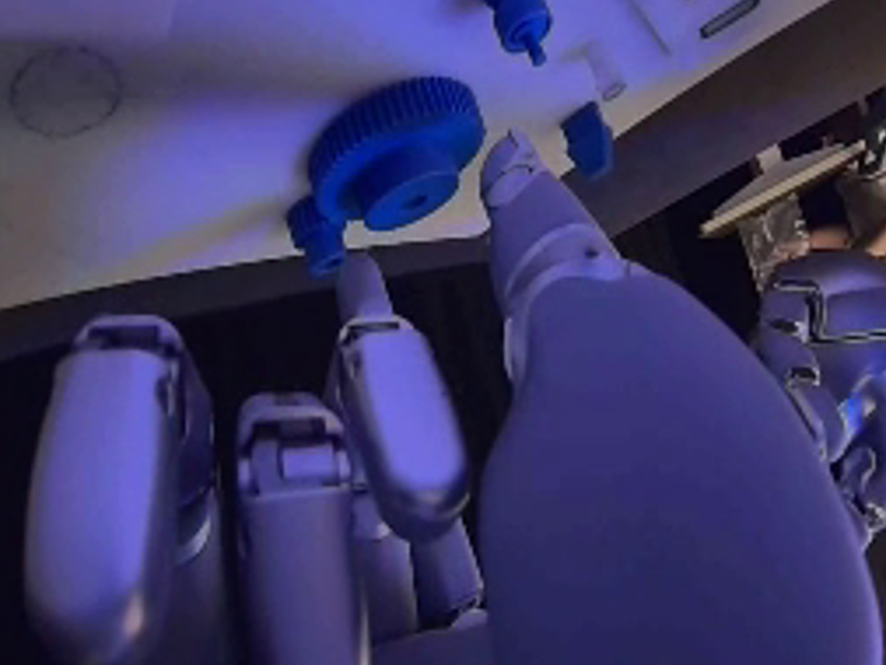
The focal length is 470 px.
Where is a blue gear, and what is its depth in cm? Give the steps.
Pixel: (397, 155)
Edge pixels: (312, 184), (481, 127)
Size in pixels = √((481 - 312)² + (184 - 127)²) = 178 px
Actual size ≈ 5.5 cm
Depth = focal length · actual size / size in pixels = 470 · 5.5 / 178 = 14.5 cm
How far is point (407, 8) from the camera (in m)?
0.100
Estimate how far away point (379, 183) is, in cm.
13.9
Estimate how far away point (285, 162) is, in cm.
13.5
